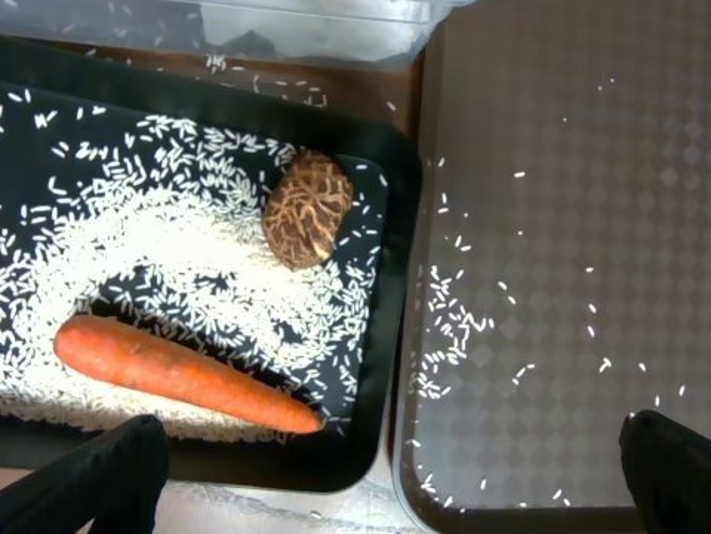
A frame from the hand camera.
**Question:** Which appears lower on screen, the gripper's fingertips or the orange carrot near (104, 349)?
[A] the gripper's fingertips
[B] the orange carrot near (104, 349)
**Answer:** [A]

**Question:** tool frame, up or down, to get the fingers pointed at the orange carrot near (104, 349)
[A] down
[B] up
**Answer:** [A]

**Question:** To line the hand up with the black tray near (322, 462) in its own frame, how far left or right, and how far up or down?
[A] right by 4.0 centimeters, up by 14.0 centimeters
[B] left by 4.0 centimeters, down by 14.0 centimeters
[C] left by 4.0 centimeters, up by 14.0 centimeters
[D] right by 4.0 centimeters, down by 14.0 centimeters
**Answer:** [B]

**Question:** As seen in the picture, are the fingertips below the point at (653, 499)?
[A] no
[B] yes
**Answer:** [A]

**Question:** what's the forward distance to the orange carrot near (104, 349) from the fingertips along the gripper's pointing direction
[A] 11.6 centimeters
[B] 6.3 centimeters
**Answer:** [A]

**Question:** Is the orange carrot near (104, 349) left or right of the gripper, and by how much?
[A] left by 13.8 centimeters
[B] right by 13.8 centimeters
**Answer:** [A]

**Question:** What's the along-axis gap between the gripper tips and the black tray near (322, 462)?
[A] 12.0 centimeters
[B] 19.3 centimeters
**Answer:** [A]

